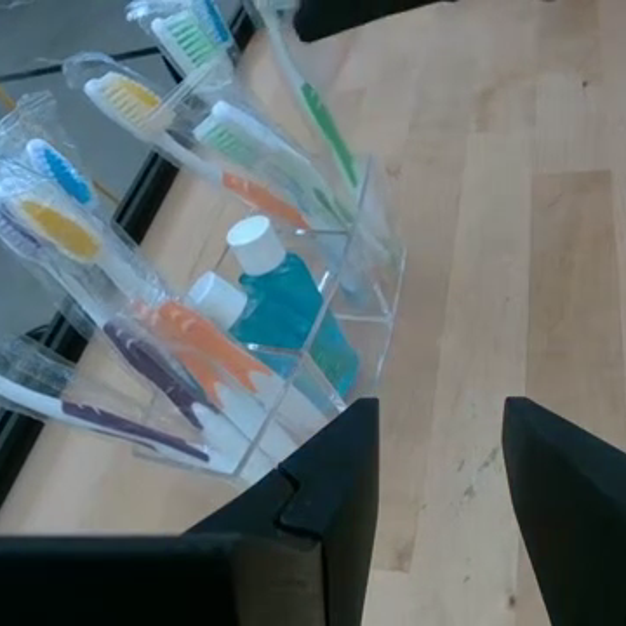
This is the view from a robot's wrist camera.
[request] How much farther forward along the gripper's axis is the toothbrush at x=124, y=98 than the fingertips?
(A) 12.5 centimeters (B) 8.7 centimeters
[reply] (A) 12.5 centimeters
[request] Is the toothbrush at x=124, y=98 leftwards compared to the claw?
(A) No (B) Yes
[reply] (B) Yes
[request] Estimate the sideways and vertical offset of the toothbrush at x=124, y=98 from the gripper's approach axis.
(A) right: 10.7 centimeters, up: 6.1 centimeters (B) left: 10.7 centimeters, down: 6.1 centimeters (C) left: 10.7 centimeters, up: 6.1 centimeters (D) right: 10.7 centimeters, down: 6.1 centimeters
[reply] (C) left: 10.7 centimeters, up: 6.1 centimeters
